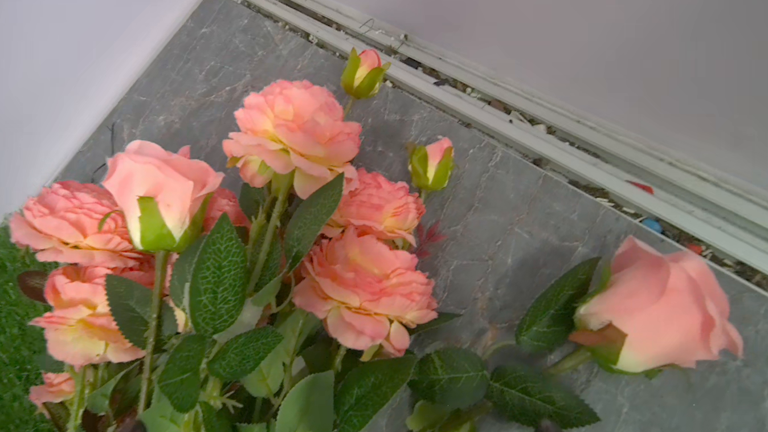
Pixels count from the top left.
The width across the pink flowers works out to 0.066 m.
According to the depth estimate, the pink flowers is 0.190 m from the camera.
